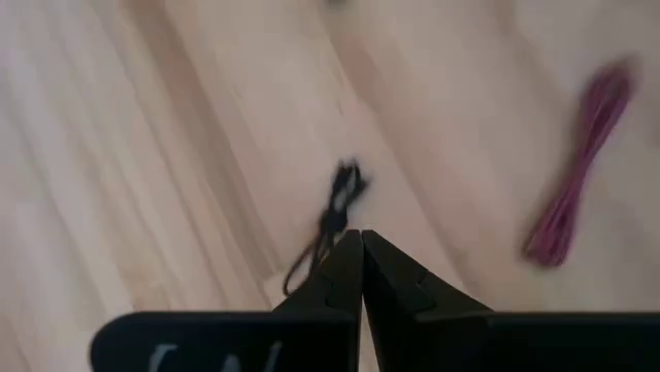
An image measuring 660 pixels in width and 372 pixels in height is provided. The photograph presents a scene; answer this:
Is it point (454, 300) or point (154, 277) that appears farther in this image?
point (154, 277)

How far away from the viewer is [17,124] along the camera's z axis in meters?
0.274

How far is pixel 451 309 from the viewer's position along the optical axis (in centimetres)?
5.9

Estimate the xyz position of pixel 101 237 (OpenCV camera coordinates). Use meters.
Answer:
(-0.182, 0.038, 0.261)

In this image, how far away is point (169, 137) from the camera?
268mm

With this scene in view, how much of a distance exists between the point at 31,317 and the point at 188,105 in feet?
0.666

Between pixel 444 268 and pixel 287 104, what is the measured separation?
0.577ft

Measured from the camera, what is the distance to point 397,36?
272mm

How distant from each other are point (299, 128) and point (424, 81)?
10.7 centimetres

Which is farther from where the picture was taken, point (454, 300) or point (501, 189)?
point (501, 189)

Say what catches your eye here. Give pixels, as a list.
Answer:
- small black USB cable (335,207)

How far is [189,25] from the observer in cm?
27.9

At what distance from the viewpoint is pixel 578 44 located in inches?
10.50

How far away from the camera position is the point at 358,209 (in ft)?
0.840

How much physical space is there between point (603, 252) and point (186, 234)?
31.8cm

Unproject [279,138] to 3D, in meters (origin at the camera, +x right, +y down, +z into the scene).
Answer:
(-0.042, -0.040, 0.265)

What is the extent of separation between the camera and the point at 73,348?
0.825 ft

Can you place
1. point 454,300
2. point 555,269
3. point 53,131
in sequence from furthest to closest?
point 53,131 → point 555,269 → point 454,300
